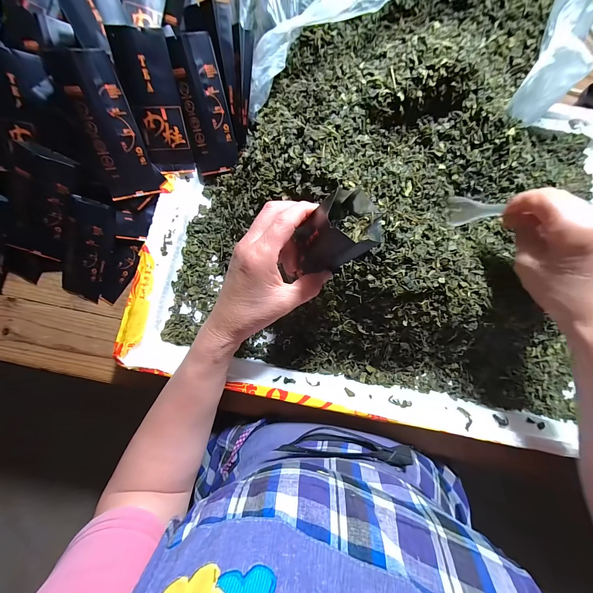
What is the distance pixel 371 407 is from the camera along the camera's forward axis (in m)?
0.29

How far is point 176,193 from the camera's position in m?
0.33

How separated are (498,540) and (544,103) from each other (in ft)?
2.42

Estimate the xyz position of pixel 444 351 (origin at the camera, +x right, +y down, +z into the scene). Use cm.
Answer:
(17.7, 6.5, 30.5)

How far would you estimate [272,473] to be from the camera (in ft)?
0.67

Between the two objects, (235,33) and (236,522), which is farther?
(235,33)

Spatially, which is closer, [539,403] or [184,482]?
[184,482]

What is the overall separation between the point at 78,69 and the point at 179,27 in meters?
0.14

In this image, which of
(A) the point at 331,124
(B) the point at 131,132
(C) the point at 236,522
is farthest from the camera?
(B) the point at 131,132

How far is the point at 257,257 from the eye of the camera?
0.681 ft

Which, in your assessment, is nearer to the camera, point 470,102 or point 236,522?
point 236,522

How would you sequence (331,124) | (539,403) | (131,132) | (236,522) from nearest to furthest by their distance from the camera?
(236,522) < (331,124) < (131,132) < (539,403)

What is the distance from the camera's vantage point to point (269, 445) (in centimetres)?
29.6

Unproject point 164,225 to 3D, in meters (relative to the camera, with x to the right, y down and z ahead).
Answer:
(-0.166, -0.089, 0.323)

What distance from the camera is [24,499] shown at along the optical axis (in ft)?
2.83

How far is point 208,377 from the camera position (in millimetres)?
244

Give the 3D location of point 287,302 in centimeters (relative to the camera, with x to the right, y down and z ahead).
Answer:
(-0.8, 0.6, 22.8)

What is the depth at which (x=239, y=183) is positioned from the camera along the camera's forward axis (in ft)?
1.04

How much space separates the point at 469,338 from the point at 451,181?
186 millimetres

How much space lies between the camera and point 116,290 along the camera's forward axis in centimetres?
35.2

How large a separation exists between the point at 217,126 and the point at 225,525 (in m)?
0.39

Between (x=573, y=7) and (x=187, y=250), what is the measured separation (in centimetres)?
47.1

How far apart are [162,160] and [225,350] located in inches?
10.08
